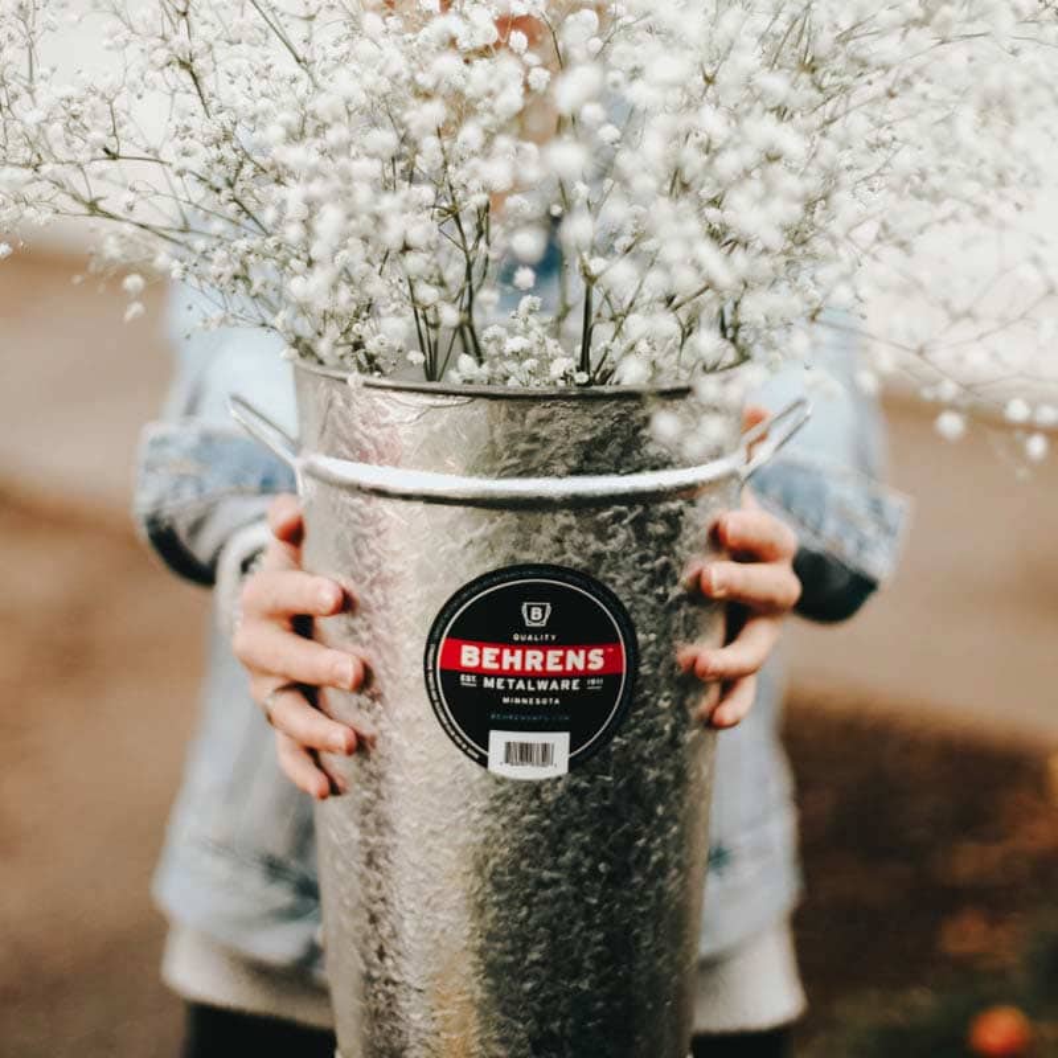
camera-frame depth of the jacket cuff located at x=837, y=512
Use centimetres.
Approximately 115.0 centimetres.
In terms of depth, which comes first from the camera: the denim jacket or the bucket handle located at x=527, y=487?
The bucket handle is nearer.
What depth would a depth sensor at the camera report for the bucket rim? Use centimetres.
Roughly 81.5 centimetres.
